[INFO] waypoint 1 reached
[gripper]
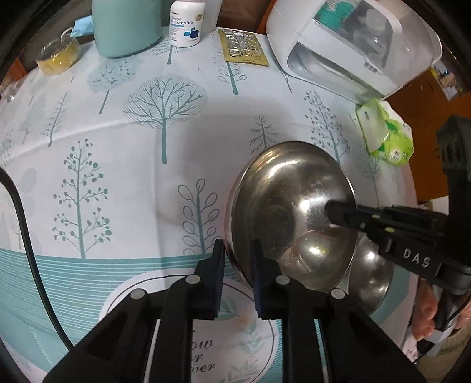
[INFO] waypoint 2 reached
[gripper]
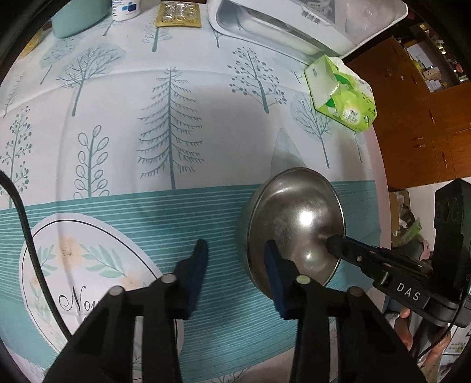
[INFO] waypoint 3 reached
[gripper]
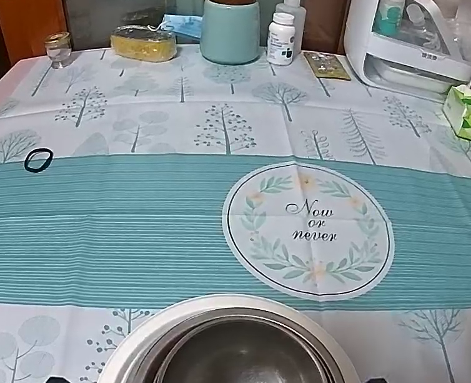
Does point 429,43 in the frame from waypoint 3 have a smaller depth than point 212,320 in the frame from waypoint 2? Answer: No
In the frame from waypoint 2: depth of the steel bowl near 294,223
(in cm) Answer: 14.8cm
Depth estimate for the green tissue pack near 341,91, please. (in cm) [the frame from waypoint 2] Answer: 19.8cm
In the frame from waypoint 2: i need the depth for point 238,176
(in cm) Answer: 17.6cm
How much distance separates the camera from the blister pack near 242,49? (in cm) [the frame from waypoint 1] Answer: 21.8cm
